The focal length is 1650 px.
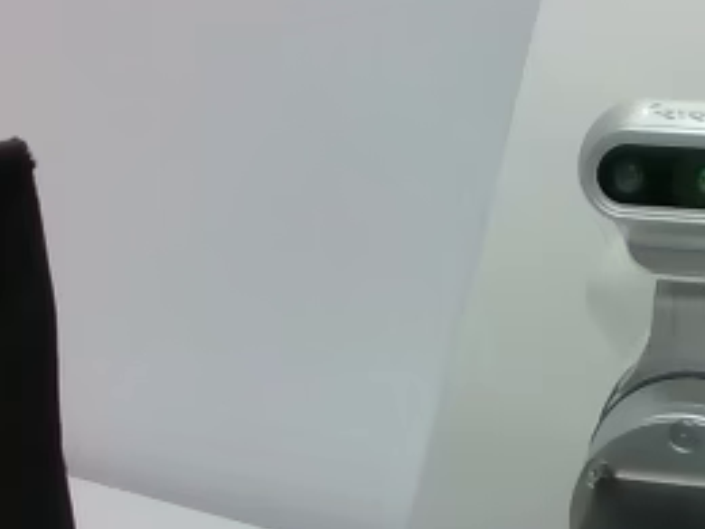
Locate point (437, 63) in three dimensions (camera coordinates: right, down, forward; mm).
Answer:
(44, -102, 850)

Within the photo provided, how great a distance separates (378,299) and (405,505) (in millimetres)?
115

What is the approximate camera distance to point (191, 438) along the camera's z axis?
0.888m

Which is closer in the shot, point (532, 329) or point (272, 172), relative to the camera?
point (272, 172)

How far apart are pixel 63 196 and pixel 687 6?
1069 mm

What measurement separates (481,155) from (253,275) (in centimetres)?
13.5

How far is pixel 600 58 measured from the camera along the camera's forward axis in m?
1.784

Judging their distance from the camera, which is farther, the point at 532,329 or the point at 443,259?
the point at 532,329

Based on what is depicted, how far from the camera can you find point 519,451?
72.20 inches

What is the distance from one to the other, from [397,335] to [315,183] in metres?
0.091

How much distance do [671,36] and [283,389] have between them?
3.364ft

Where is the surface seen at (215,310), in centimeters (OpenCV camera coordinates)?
(-7.2, 2.4, 87.6)

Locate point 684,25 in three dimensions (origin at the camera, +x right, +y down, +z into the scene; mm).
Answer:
(357, -256, 1781)

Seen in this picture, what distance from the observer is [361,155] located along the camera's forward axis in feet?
2.819

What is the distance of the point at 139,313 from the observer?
877mm

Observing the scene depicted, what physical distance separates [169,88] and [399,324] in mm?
170

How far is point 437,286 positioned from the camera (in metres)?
0.869

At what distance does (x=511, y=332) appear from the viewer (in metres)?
1.816

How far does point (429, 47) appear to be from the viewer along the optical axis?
0.849 metres

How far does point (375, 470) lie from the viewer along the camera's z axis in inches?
34.92
